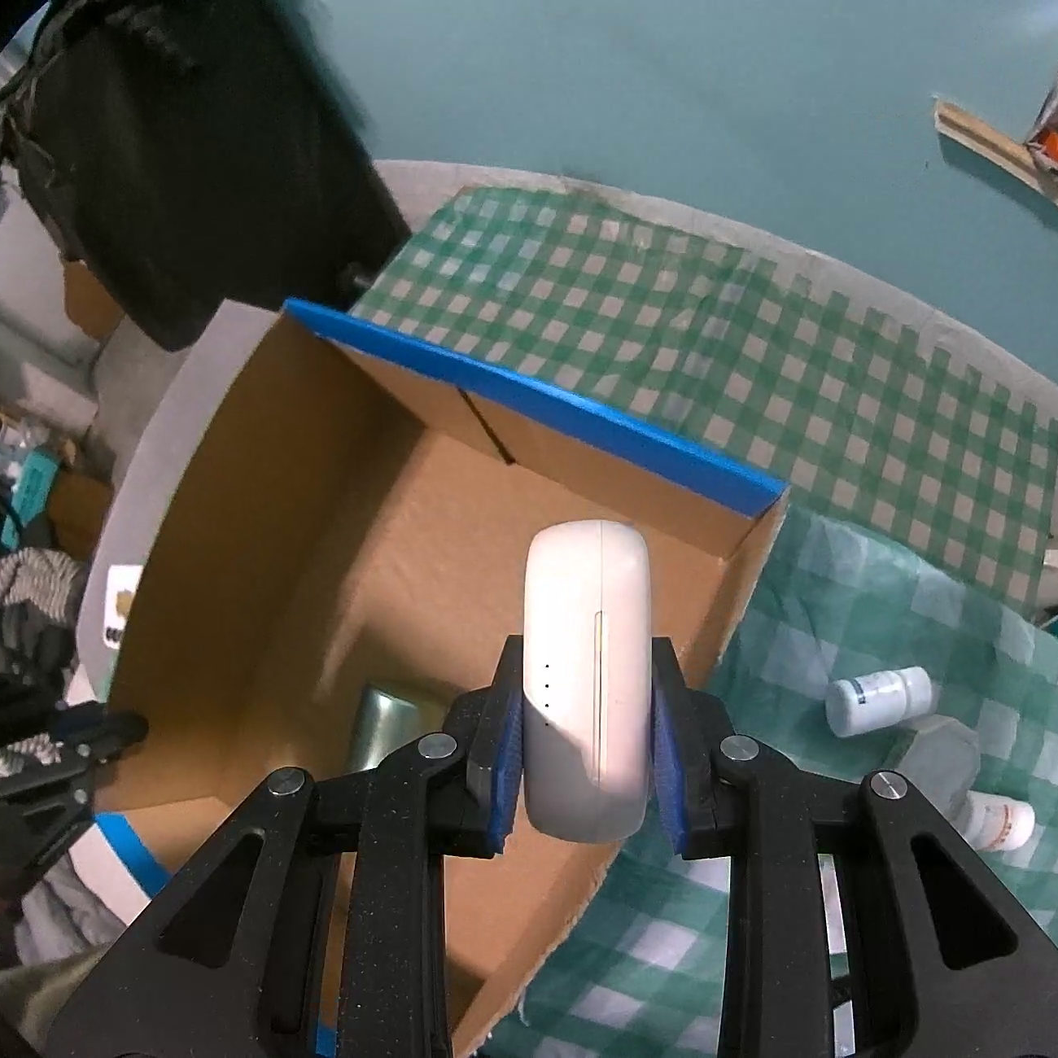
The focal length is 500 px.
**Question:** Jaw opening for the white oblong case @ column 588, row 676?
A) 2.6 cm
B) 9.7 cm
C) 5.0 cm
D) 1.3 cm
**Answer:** A

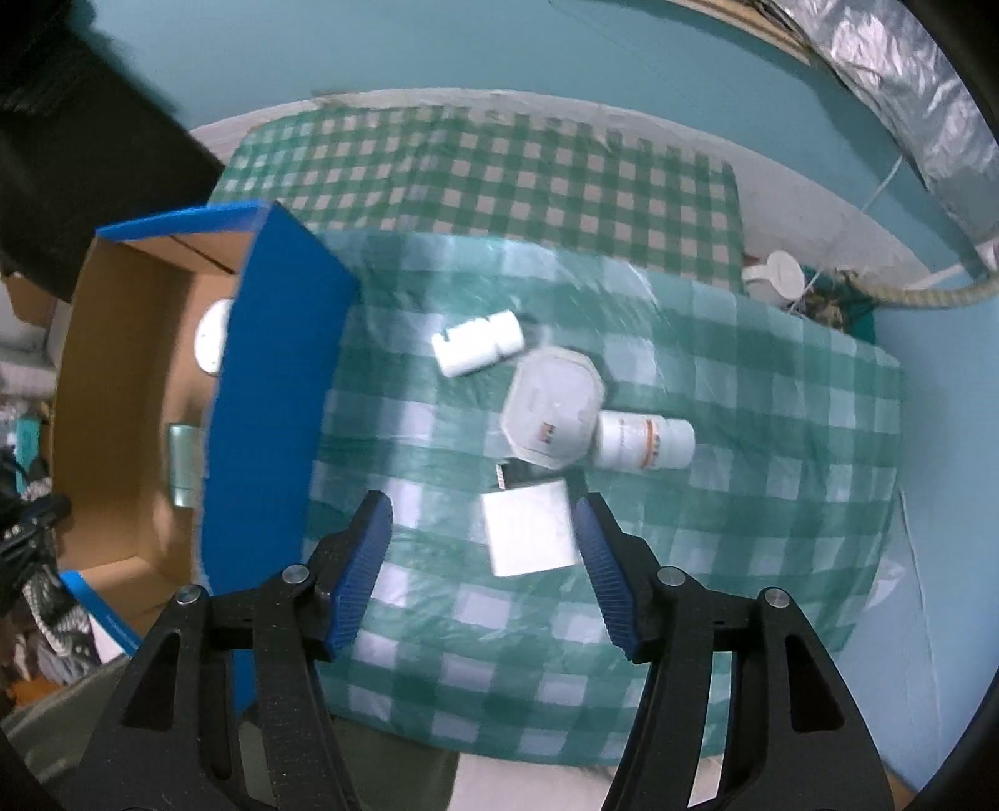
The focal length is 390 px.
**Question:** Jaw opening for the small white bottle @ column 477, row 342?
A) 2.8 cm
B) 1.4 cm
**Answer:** A

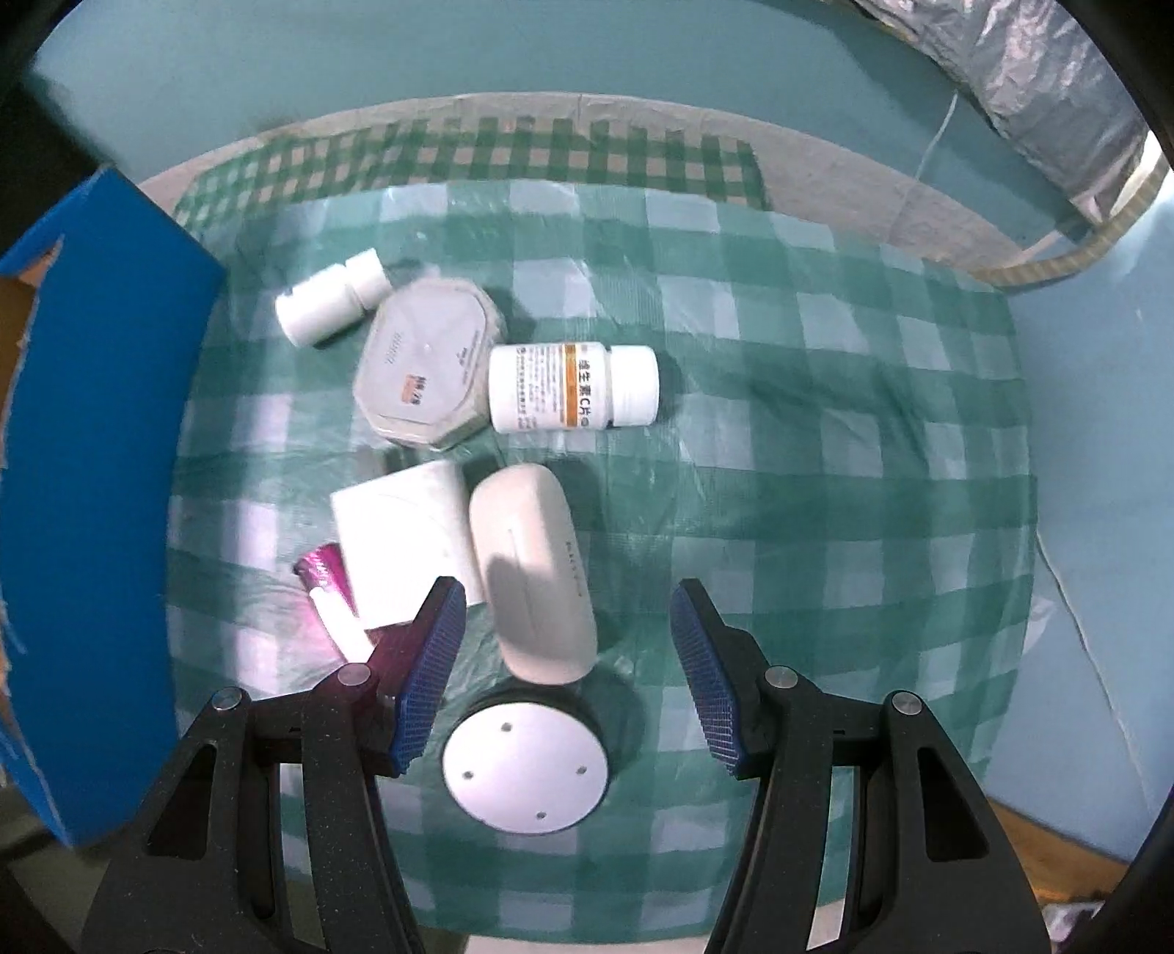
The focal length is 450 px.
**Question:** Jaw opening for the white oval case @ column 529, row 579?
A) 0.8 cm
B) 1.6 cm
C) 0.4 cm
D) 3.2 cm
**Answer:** D

